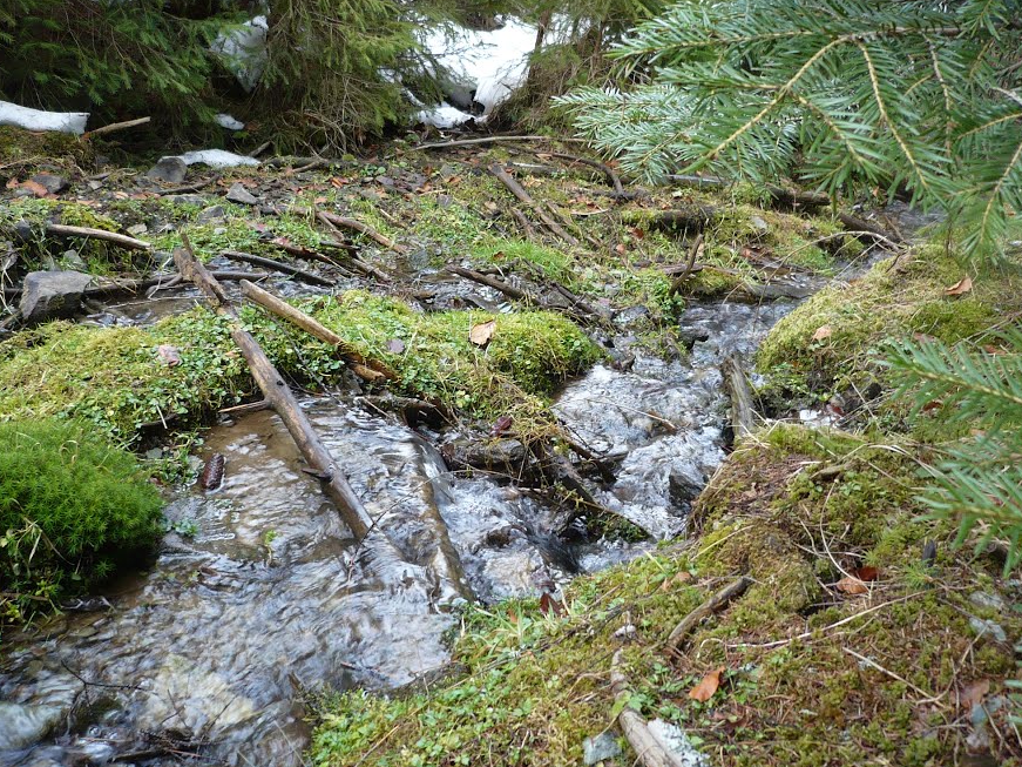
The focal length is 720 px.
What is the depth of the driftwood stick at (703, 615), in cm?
215.2
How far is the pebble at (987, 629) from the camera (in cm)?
179.7
